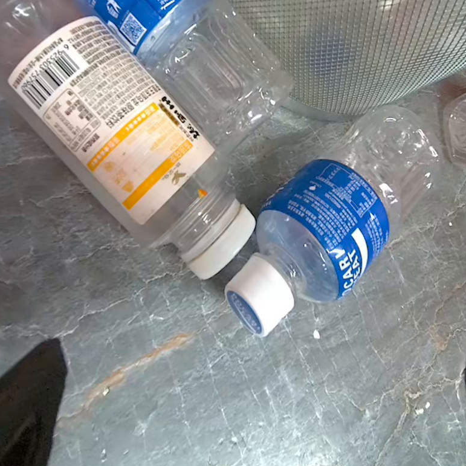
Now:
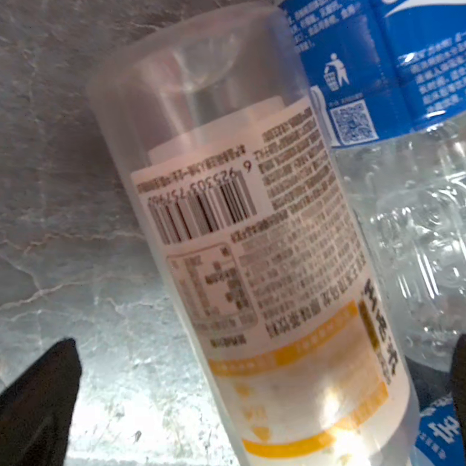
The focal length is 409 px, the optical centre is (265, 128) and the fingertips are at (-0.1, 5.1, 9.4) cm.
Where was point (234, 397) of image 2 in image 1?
[106, 175]
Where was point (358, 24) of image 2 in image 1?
out of view
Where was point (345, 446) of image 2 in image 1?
[173, 172]
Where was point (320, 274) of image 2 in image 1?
[127, 90]
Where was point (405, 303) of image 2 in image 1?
[194, 107]
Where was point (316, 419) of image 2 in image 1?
[152, 162]
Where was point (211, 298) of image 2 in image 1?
[73, 122]
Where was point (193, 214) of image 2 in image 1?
[46, 81]
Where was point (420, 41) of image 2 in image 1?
out of view
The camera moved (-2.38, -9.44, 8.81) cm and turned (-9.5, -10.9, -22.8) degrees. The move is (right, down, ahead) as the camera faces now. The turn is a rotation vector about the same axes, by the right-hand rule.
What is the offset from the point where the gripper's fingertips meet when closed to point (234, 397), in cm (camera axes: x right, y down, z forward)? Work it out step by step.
In image 1: (106, 175)
Lens distortion: small
With the camera's turn undone = (106, 175) rotated by (9.5, 10.9, 22.8) degrees = (196, 61)
Shift in y = 61 - 397 = -336 px
Pixels from centre = 61 - 128 = -67 px
Depth = (focal length × move down - pixels from centre × move ahead) / shift = (409 × (-9.44) - (-67) × 8.81) / (-336) = (-3860.96 - (-590.27)) / (-336) = -3270.69 / (-336) = 9.7 cm
Right of the camera ≈ -0.7 cm
Down from the camera ≈ 6.0 cm
Offset = (right, down, depth) - fingertips = (-0.7, 6.0, 9.7) - (-0.1, 5.1, 9.4) = (-0.6, 0.9, 0.3) cm
Would the fingertips close on that exact spot? yes
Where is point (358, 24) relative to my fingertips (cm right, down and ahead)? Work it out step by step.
In image 1: out of view, so can't triangulate
Depth by eye ≈ 10.6 cm
Right of the camera ≈ 2.4 cm
Down from the camera ≈ -2.5 cm
Offset = (right, down, depth) - fingertips = (2.4, -2.5, 10.6) - (-0.1, 5.1, 9.4) = (2.5, -7.6, 1.2) cm
Would the fingertips close on that exact spot? no
